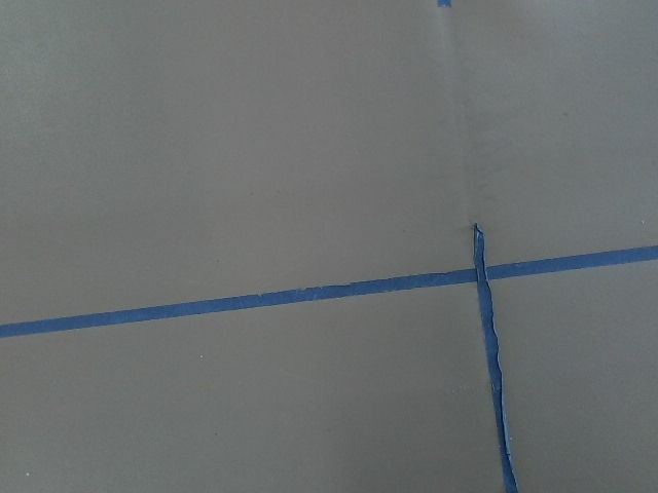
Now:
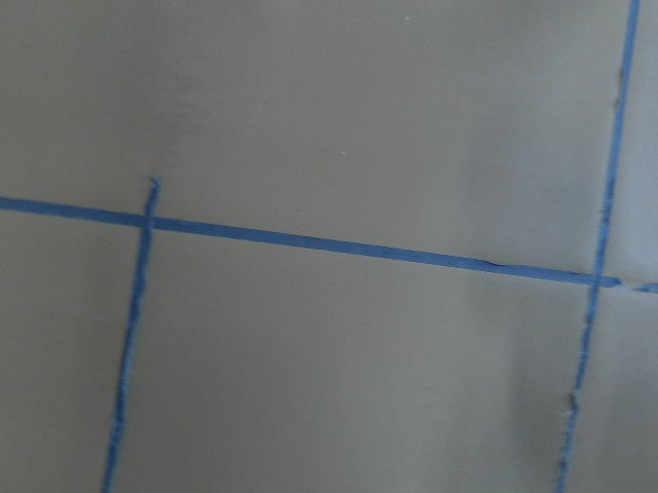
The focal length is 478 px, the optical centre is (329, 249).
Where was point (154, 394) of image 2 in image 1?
[542, 458]
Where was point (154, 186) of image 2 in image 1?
[479, 235]
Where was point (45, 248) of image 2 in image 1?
[390, 327]
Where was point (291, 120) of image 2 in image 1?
[599, 123]
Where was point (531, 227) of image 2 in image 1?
out of view
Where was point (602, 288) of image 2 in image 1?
out of view
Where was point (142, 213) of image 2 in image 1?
[473, 266]
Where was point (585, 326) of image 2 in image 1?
out of view
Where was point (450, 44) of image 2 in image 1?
out of view
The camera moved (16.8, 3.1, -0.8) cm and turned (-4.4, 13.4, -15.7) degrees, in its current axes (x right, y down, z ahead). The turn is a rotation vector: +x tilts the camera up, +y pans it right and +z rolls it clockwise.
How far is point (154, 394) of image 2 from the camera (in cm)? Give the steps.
In image 1: (542, 458)
Lens distortion: small
Without the rotation = (542, 458) rotated by (4.4, -13.4, 15.7) degrees = (363, 436)
Shift in x = 363 - 154 = 209 px
Pixels from centre = 363 - 329 = 34 px
Depth = (focal length × move right - pixels from centre × move ahead) / shift = (478 × 16.8 - 34 × (-0.8)) / 209 = (8030.4 - (-27.2)) / 209 = 8057.6 / 209 = 38.6 cm
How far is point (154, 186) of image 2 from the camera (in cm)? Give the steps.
In image 1: (479, 235)
Lens distortion: small
Without the rotation = (479, 235) rotated by (4.4, -13.4, 15.7) degrees = (367, 224)
Shift in x = 367 - 154 = 213 px
Pixels from centre = 367 - 329 = 38 px
Depth = (focal length × move right - pixels from centre × move ahead) / shift = (478 × 16.8 - 38 × (-0.8)) / 213 = (8030.4 - (-30.4)) / 213 = 8060.8 / 213 = 37.8 cm
